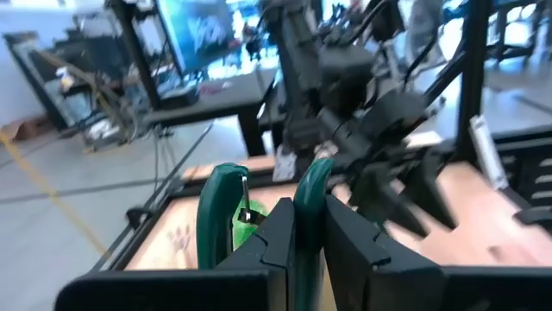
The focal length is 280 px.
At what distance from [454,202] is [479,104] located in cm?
21.5

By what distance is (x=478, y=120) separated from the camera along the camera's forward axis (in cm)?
58.1

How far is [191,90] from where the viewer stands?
41.30 inches

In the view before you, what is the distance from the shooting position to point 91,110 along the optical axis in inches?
175.39

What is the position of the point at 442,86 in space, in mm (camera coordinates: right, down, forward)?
(338, -147, 569)

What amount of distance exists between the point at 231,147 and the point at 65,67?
289.4cm

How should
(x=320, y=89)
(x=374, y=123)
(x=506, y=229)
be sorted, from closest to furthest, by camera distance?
1. (x=374, y=123)
2. (x=320, y=89)
3. (x=506, y=229)

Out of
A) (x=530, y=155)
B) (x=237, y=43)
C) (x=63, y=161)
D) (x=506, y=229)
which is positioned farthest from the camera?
(x=63, y=161)

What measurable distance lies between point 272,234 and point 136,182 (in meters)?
3.288

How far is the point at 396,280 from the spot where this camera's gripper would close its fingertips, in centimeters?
6.1

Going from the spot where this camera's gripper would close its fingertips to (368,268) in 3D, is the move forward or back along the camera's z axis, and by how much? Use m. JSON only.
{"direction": "back", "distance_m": 0.049}

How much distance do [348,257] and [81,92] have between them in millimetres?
5133

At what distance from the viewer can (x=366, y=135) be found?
0.324 m

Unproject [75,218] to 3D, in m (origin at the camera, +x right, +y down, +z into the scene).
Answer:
(-1.881, 0.554, 2.564)

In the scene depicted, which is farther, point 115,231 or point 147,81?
point 115,231

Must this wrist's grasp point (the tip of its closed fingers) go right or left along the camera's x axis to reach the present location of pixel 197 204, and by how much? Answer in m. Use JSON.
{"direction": "left", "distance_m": 0.214}

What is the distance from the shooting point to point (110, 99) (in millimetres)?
4260

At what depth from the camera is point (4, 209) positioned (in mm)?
3008

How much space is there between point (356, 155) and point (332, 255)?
0.242 m

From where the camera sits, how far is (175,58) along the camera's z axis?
860 mm

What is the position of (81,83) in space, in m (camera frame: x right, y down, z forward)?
(-2.890, -1.099, 4.060)

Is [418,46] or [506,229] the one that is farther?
[418,46]

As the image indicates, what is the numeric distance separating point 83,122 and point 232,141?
2.863 metres

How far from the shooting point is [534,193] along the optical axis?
63.8 cm

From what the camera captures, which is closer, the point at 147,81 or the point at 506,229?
the point at 506,229

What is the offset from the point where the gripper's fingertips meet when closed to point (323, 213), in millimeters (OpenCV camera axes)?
(5, 0, -14)

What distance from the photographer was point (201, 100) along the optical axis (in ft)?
3.532
